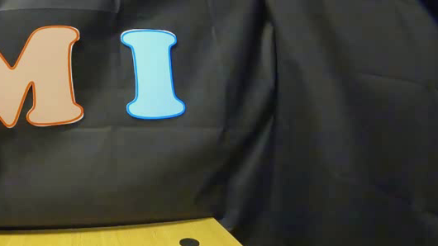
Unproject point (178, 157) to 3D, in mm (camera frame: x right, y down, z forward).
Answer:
(-111, 107, 717)

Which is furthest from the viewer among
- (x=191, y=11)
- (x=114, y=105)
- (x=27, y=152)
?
(x=191, y=11)

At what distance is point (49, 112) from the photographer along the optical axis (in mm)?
534

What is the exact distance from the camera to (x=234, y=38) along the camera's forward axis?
835 mm

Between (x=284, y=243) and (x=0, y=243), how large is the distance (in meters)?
0.903

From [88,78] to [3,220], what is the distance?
0.492m

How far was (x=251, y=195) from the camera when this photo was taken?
2.900 feet

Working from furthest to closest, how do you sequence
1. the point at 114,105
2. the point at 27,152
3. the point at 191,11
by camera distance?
the point at 191,11
the point at 114,105
the point at 27,152

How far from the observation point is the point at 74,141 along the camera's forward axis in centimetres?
57.0

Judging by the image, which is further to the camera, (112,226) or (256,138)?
(256,138)

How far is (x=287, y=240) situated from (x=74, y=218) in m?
0.716

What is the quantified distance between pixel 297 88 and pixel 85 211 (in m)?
0.800

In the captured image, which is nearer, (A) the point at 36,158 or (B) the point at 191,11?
(A) the point at 36,158

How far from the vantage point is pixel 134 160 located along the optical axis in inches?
25.71

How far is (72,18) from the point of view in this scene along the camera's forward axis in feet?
1.920

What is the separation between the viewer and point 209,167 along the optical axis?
2.550 feet

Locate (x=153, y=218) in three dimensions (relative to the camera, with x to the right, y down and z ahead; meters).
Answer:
(-0.182, 0.314, 0.705)

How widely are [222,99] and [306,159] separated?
0.343 meters

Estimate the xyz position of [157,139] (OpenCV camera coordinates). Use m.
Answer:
(-0.163, 0.049, 0.688)

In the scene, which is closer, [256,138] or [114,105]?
[114,105]

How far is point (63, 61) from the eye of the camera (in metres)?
0.560

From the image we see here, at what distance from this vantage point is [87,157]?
58.6 cm

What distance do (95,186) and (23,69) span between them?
392 millimetres
